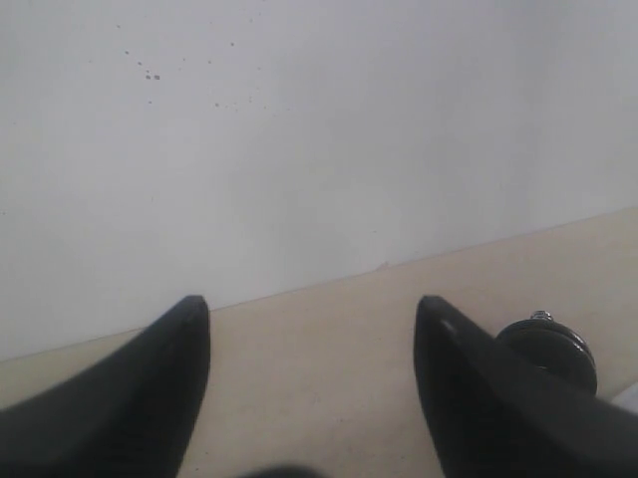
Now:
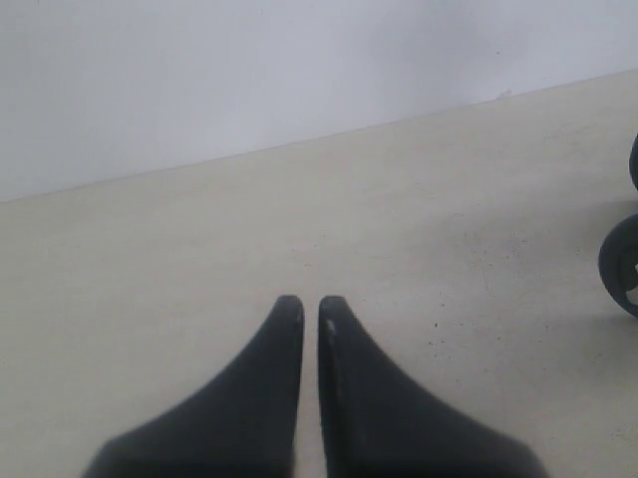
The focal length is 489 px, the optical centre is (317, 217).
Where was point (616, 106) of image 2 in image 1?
[476, 284]
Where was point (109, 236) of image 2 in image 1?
out of view
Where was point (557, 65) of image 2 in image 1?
[426, 241]
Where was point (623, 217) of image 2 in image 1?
hidden
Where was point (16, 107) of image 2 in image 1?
out of view
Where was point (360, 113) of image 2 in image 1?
[250, 286]
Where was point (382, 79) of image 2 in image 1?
[271, 256]
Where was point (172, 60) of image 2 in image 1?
[52, 246]
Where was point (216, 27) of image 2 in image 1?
[103, 215]
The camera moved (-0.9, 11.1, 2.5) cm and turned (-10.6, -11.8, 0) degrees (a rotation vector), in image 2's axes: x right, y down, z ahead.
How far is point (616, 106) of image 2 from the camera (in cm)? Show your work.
In image 1: (476, 284)
Lens distortion: small
Without the rotation = (476, 284) rotated by (10.6, 11.8, 0) degrees = (595, 195)
Shift in y = 195 - 106 = 89 px
Pixels from centre = 195 - 217 = -22 px
Depth = (focal length × move down - pixels from centre × move ahead) / shift = (489 × 11.1 - (-22) × 2.5) / 89 = (5427.9 - (-55)) / 89 = 5482.9 / 89 = 61.6 cm
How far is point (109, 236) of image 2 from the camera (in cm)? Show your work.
In image 1: out of view, so can't triangulate
Depth by eye ≈ 54.5 cm
